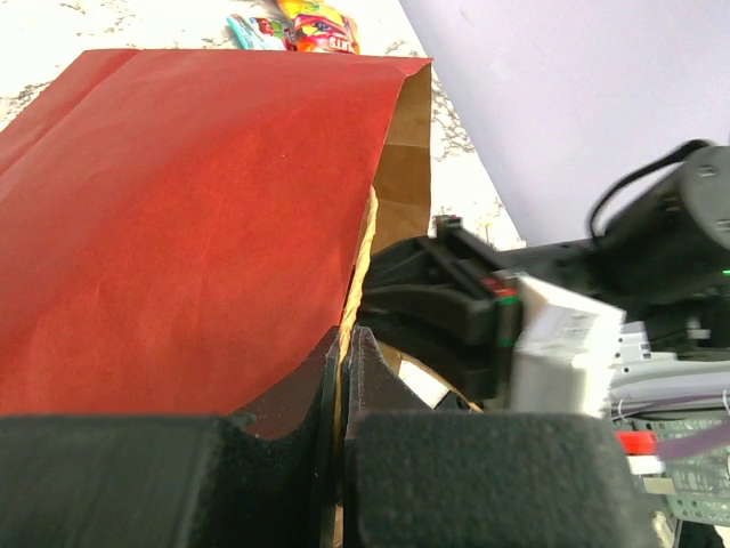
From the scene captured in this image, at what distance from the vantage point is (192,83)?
0.263 metres

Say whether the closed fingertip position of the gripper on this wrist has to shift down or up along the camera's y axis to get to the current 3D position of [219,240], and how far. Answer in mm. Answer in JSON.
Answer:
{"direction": "up", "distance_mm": 35}

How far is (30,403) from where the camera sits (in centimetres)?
16.0

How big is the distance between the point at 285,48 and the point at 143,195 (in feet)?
1.263

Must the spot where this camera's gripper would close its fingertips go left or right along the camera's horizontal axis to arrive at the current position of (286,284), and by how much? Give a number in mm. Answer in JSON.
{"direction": "left", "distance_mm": 25}

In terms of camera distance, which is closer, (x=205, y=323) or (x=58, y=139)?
(x=205, y=323)

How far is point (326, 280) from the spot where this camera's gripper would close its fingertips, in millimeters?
30

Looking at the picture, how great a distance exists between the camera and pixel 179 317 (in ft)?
0.562

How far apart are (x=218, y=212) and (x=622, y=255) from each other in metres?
0.195

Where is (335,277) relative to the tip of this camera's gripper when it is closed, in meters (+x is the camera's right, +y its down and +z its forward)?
(-0.006, -0.019, 0.022)

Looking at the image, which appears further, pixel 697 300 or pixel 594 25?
pixel 594 25

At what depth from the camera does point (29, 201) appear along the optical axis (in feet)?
0.722

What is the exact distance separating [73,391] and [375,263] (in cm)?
15.2

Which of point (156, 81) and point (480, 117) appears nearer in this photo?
point (156, 81)

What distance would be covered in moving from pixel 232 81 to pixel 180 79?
44 mm

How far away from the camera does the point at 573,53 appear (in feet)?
2.252

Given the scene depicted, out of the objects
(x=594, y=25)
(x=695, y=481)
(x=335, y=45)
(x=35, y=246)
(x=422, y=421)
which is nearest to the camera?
(x=422, y=421)

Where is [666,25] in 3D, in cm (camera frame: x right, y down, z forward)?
(40.8, -34.9, 60.7)

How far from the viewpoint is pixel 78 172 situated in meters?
0.226

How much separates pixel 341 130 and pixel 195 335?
0.359 ft

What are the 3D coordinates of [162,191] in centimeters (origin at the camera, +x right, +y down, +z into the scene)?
(-9.3, -4.0, 19.9)

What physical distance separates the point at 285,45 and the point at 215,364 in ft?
1.515

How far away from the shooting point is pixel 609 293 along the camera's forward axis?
9.30 inches

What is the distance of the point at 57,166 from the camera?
0.236 meters

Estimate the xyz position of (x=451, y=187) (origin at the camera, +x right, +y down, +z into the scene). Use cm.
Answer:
(13.2, -14.8, 71.9)

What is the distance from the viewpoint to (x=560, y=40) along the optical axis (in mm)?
690

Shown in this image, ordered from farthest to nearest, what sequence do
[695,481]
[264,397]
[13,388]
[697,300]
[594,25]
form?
[695,481] > [594,25] > [697,300] > [13,388] > [264,397]
